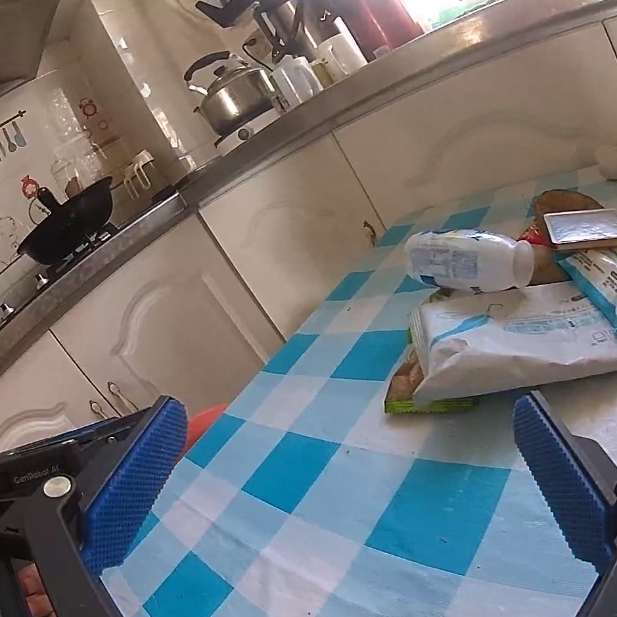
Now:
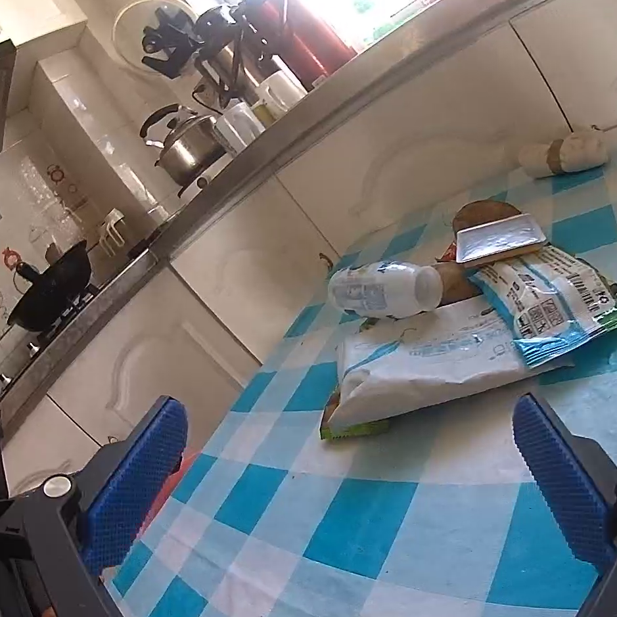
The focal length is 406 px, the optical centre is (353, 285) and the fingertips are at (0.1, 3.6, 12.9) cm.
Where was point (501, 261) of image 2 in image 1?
[594, 249]
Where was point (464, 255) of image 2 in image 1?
[560, 237]
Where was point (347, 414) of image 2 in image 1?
[439, 386]
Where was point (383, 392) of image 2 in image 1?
[482, 366]
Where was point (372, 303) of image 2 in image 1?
[460, 271]
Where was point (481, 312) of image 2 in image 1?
[571, 297]
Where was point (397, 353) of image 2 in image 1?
[489, 327]
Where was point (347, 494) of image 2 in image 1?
[421, 476]
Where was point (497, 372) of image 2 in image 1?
[603, 358]
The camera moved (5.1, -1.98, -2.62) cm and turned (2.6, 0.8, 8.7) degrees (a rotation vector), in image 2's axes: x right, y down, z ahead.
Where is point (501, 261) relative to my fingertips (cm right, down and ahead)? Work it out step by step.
Same point in image 1: (594, 249)
Lens distortion: too large to triangulate
Estimated depth ≈ 26.2 cm
Right of the camera ≈ 10.0 cm
Down from the camera ≈ -1.7 cm
From the fingertips = (right, down, depth) - fingertips = (10.0, -1.7, 26.2) - (0.1, 3.6, 12.9) = (9.9, -5.3, 13.3) cm
Is that point where the fingertips would close? no
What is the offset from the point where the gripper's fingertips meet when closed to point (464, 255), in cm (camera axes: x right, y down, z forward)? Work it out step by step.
Same point in image 1: (560, 237)
Lens distortion: too large to triangulate
Estimated depth ≈ 27.0 cm
Right of the camera ≈ 7.6 cm
Down from the camera ≈ -2.0 cm
From the fingertips = (right, down, depth) - fingertips = (7.6, -2.0, 27.0) - (0.1, 3.6, 12.9) = (7.5, -5.6, 14.1) cm
Is that point where the fingertips would close? no
